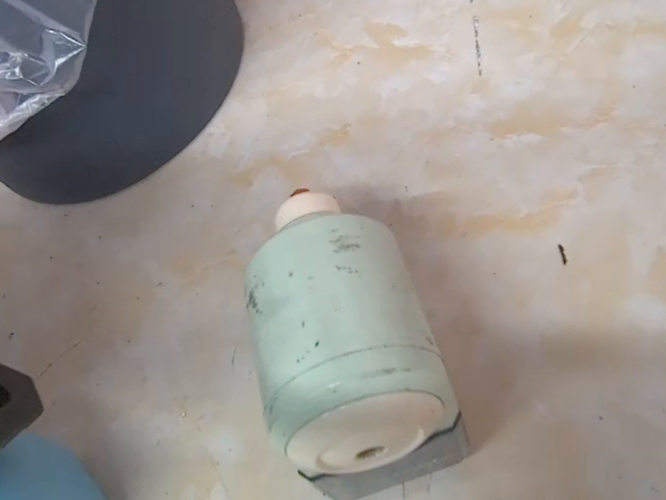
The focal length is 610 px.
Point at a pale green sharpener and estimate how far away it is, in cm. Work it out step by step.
Location: (362, 418)
Edge pixels: (258, 371), (422, 311)
Span in the image = sqrt((422 - 258)^2 + (371 - 311)^2) = 175 px
True span ≈ 5.2 cm
Depth = focal length * true span / span in the image = 610 * 5.2 / 175 = 18.1 cm
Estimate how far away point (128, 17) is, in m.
0.304
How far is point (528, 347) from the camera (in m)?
0.242
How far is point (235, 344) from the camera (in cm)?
28.7
